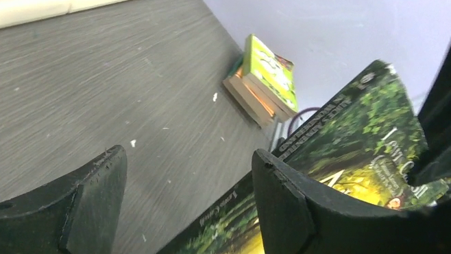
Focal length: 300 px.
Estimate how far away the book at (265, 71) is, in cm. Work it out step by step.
Actual size ≈ 15.3 cm
Opposite edges: (245, 50), (297, 103)
Size in pixels = √((297 − 245)² + (103 − 50)²) = 74 px
Distance = focal length × actual size / size in pixels = 300 × 15.3 / 74 = 62.0 cm
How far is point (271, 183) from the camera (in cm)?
10.6
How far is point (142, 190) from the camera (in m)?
0.320
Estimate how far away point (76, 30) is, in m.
0.373
